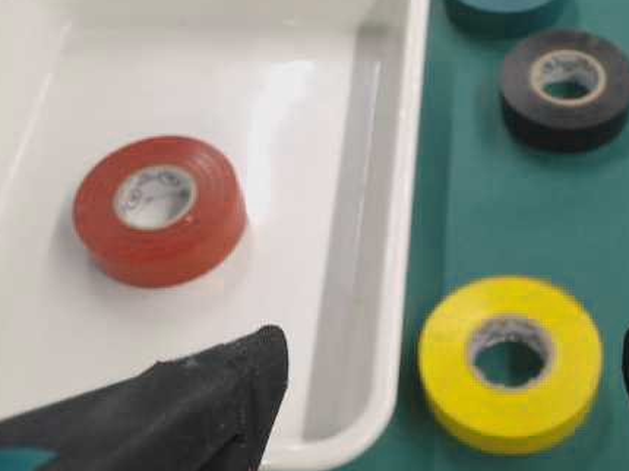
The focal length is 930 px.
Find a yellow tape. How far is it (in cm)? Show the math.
Location: (531, 417)
Opposite edges: (420, 365), (601, 365)
Size in the image = 601 - 420 = 181 px
Actual size: about 7.4 cm
Depth = focal length * actual size / size in the image = 930 * 7.4 / 181 = 38.0 cm
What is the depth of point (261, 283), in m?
0.422
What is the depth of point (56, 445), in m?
0.102
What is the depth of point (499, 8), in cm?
49.1
